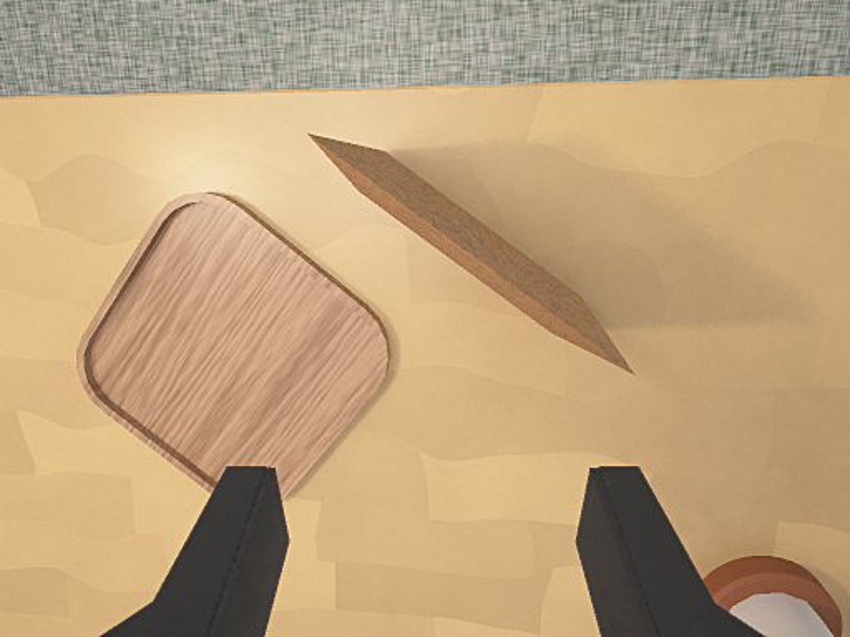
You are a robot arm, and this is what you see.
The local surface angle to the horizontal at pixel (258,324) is 0 degrees.
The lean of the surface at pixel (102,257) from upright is 90 degrees.
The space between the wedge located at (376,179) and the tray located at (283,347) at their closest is 5.6 centimetres.
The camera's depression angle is 74 degrees.
